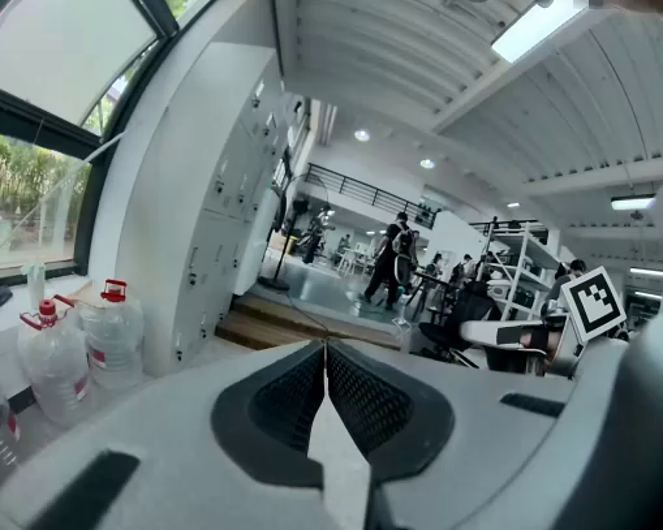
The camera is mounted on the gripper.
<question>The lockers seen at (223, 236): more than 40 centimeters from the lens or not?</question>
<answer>yep</answer>
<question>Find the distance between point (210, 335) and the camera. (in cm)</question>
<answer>133.8 centimeters</answer>
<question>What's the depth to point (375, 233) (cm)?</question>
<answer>524.7 centimeters</answer>
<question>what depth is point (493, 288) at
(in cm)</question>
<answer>215.3 centimeters</answer>
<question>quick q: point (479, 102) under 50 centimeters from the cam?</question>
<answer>nope</answer>
